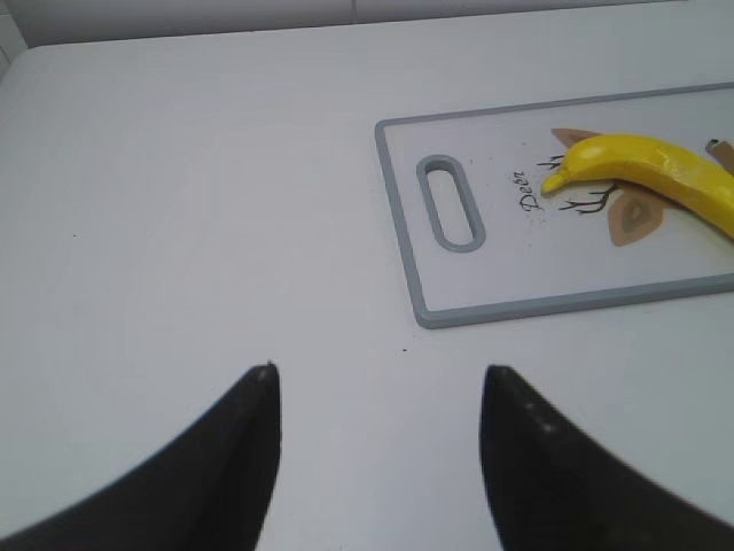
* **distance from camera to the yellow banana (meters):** 0.42
